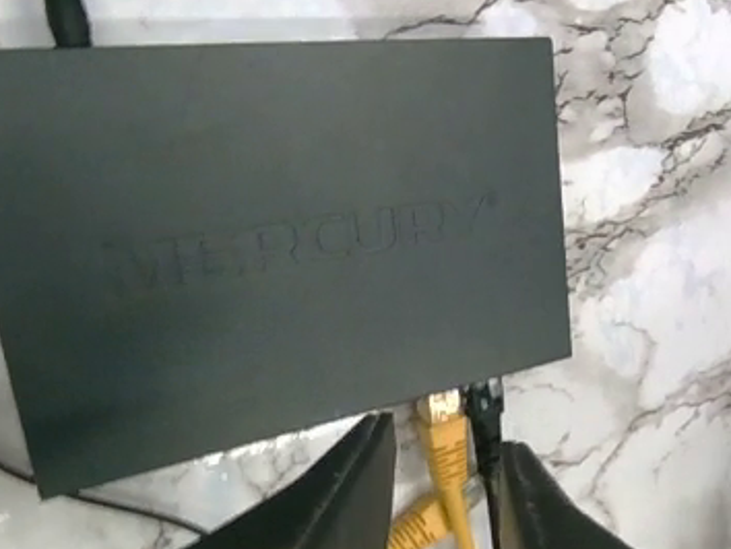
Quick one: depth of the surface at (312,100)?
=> 8.4 inches.
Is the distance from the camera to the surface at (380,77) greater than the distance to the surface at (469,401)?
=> No.
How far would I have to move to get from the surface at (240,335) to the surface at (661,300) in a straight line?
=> 6.8 inches.
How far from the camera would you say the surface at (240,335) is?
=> 8.2 inches.
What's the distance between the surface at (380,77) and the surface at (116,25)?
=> 2.6 inches.
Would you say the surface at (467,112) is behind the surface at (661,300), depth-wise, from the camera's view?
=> No.
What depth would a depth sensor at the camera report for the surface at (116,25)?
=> 8.5 inches.
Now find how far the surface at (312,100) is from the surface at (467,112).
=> 1.8 inches.
